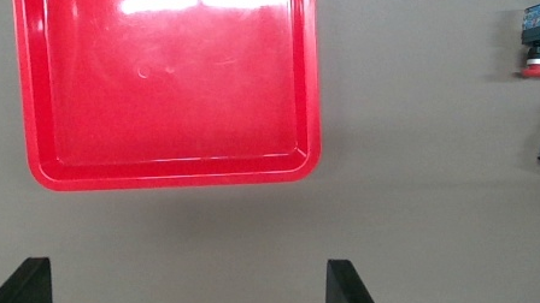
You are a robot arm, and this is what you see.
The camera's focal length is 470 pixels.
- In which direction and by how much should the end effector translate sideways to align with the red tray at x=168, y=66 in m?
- left: 0.050 m
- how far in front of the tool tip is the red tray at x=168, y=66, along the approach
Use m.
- about 0.386 m
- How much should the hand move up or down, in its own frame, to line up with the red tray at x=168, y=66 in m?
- up: 0.059 m
